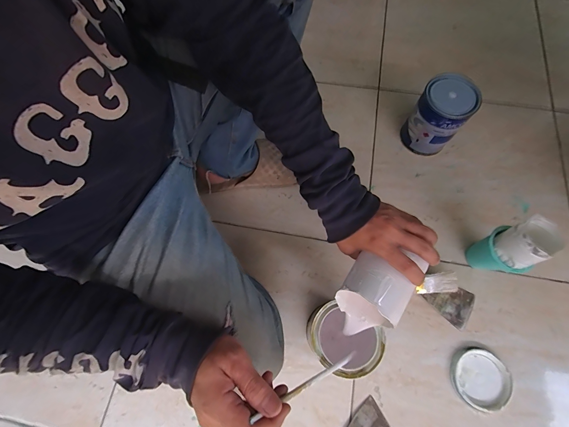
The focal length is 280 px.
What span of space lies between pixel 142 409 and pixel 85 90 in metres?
0.478

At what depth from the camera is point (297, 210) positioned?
565mm

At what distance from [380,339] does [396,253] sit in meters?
0.140

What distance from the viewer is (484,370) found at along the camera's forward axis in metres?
0.463

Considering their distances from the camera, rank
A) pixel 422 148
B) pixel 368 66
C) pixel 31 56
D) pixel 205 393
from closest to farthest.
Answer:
1. pixel 31 56
2. pixel 205 393
3. pixel 422 148
4. pixel 368 66

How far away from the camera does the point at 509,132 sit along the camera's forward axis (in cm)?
64.7

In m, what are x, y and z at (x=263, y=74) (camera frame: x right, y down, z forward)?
(-0.021, -0.139, 0.275)

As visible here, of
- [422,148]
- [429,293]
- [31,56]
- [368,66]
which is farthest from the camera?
[368,66]

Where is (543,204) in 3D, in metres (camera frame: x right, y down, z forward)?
(0.532, -0.018, 0.568)

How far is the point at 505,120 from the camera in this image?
655mm

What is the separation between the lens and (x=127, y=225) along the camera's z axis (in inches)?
13.33

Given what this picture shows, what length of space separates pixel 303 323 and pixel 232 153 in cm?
33.2

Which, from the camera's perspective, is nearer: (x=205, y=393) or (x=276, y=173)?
(x=205, y=393)

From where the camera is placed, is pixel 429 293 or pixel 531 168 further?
pixel 531 168

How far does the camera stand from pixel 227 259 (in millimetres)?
398

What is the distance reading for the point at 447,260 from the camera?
53.5 centimetres

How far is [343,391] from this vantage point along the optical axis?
461 mm

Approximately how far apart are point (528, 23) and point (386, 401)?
3.271 ft

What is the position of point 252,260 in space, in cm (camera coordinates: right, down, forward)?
(-6.4, 9.2, 54.5)

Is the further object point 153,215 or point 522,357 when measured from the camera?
point 522,357

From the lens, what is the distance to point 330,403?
45.3 cm

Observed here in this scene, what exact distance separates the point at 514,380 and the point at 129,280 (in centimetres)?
62.6

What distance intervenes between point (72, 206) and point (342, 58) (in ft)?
2.351
